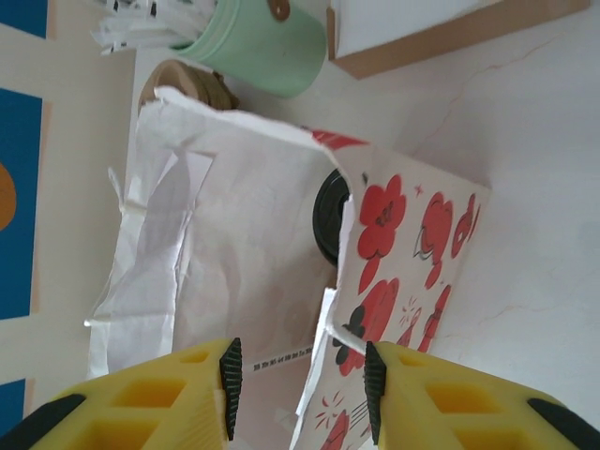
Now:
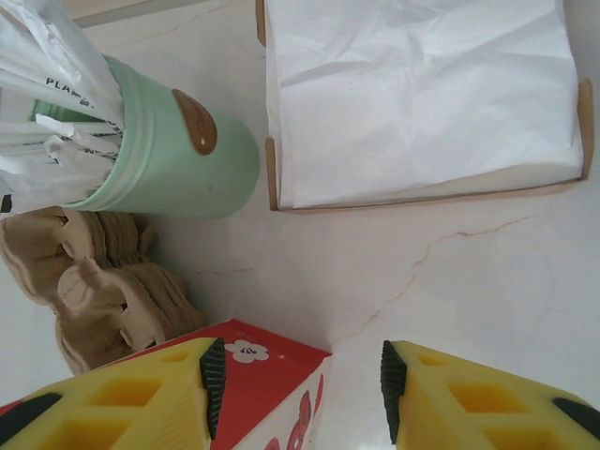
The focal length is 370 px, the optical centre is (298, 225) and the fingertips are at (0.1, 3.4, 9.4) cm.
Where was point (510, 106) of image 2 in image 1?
out of view
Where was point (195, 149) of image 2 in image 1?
[272, 14]
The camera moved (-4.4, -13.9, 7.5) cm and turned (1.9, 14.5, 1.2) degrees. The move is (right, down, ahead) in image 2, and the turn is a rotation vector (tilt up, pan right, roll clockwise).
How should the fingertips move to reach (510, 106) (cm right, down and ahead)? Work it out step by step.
Same point in image 1: out of view, so can't triangulate
Estimated depth ≈ 23.2 cm
Right of the camera ≈ 13.5 cm
Down from the camera ≈ -7.5 cm
Offset = (right, down, depth) - fingertips = (13.5, -7.5, 23.2) - (0.1, 3.4, 9.4) = (13.4, -10.9, 13.8) cm
Between the fingers? no
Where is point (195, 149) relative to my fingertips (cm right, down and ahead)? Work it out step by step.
Same point in image 1: (272, 14)
Lens distortion: small
Without the rotation = (272, 14) rotated by (-1.9, -14.5, -1.2) degrees = (171, 21)
Parallax in y = 21 - 149 = -128 px
Pixels from centre = 21 - 225 = -204 px
Depth = (focal length · move down - pixels from centre · move ahead) / parallax = (370 · (-13.9) - (-204) · 7.5) / (-128) = (-5143 - (-1530)) / (-128) = -3613 / (-128) = 28.2 cm
Right of the camera = (x - centre x) · depth / focal length = (195 - 298) · 28.2 / 370 = -7.9 cm
Down from the camera = (y - centre y) · depth / focal length = (149 - 225) · 28.2 / 370 = -5.8 cm
Offset = (right, down, depth) - fingertips = (-7.9, -5.8, 28.2) - (0.1, 3.4, 9.4) = (-8.0, -9.2, 18.8) cm
Between the fingers? no
